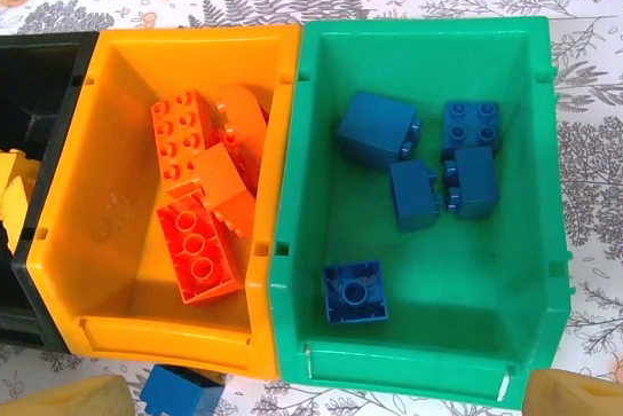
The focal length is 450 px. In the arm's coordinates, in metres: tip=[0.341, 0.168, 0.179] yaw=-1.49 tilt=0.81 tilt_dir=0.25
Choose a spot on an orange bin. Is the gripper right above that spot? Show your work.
Orange bin: at (113, 236)
Where the gripper would land: (374, 392)
Error right in the image ≈ -0.146 m
Error up in the image ≈ 0.087 m
Image right, in the arm's axes = (cos(yaw), sin(yaw)) = (cos(-1.49), sin(-1.49)) = (0.081, -0.997)
Image up, in the arm's axes = (-sin(yaw), cos(yaw)) = (0.997, 0.081)
Move = error right * image right + error up * image up = -0.146 * (0.081, -0.997) + 0.087 * (0.997, 0.081) = (0.075, 0.153) m
New position = tip + move = (0.341, 0.168) + (0.075, 0.153) = (0.416, 0.321) m
Length of the move = sqrt(0.075^2 + 0.153^2) = 0.170 m
Lined up (within 0.02 m)? 0.170 >= 0.02, so no
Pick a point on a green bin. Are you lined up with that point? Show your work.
Green bin: at (503, 282)
Where the gripper would land: (374, 392)
Error right in the image ≈ 0.070 m
Error up in the image ≈ 0.054 m
Image right, in the arm's axes = (cos(yaw), sin(yaw)) = (cos(-1.49), sin(-1.49)) = (0.081, -0.997)
Image up, in the arm's axes = (-sin(yaw), cos(yaw)) = (0.997, 0.081)
Move = error right * image right + error up * image up = 0.070 * (0.081, -0.997) + 0.054 * (0.997, 0.081) = (0.060, -0.065) m
New position = tip + move = (0.341, 0.168) + (0.060, -0.065) = (0.401, 0.103) m
Length of the move = sqrt(0.060^2 + (-0.065)^2) = 0.088 m
Lined up (within 0.02 m)? 0.088 >= 0.02, so no
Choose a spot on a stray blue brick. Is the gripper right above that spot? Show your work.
Stray blue brick: at (181, 393)
Where the gripper would land: (374, 392)
Error right in the image ≈ -0.100 m
Error up in the image ≈ 0.001 m
Image right, in the arm's axes = (cos(yaw), sin(yaw)) = (cos(-1.49), sin(-1.49)) = (0.081, -0.997)
Image up, in the arm's axes = (-sin(yaw), cos(yaw)) = (0.997, 0.081)
Move = error right * image right + error up * image up = -0.100 * (0.081, -0.997) + 0.001 * (0.997, 0.081) = (-0.007, 0.100) m
New position = tip + move = (0.341, 0.168) + (-0.007, 0.100) = (0.334, 0.268) m
Length of the move = sqrt((-0.007)^2 + 0.100^2) = 0.100 m
Lined up (within 0.02 m)? 0.100 >= 0.02, so no
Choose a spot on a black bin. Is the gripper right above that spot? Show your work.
Black bin: at (12, 99)
Where the gripper would land: (374, 392)
Error right in the image ≈ -0.252 m
Error up in the image ≈ 0.203 m
Image right, in the arm's axes = (cos(yaw), sin(yaw)) = (cos(-1.49), sin(-1.49)) = (0.081, -0.997)
Image up, in the arm's axes = (-sin(yaw), cos(yaw)) = (0.997, 0.081)
Move = error right * image right + error up * image up = -0.252 * (0.081, -0.997) + 0.203 * (0.997, 0.081) = (0.182, 0.268) m
New position = tip + move = (0.341, 0.168) + (0.182, 0.268) = (0.523, 0.436) m
Length of the move = sqrt(0.182^2 + 0.268^2) = 0.324 m
Lined up (within 0.02 m)? 0.324 >= 0.02, so no
